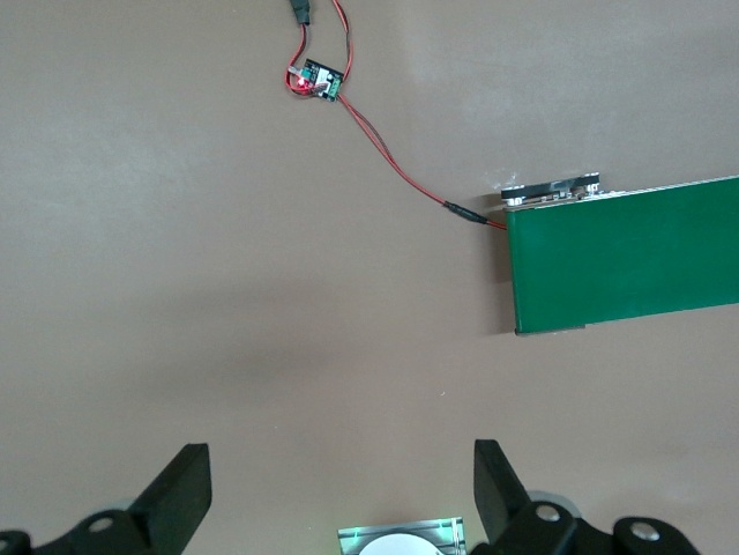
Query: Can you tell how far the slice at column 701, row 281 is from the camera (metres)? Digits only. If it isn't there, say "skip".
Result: skip
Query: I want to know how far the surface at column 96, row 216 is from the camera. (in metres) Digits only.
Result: 0.595
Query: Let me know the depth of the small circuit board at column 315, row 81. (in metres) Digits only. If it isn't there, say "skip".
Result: 0.542
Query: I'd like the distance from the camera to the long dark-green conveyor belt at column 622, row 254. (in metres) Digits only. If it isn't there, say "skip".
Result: 0.516
